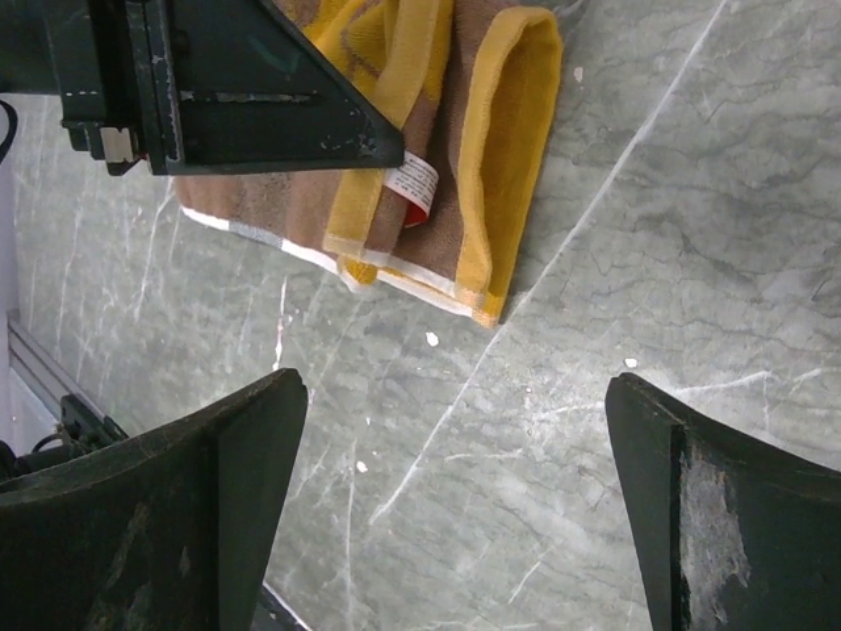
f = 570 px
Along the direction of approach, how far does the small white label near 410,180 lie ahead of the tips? Roughly 10.3 centimeters ahead of the tips.
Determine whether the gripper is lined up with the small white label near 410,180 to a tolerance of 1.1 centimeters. no
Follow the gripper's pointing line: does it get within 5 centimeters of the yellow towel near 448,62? yes
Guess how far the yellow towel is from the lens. Around 22.0 centimeters.
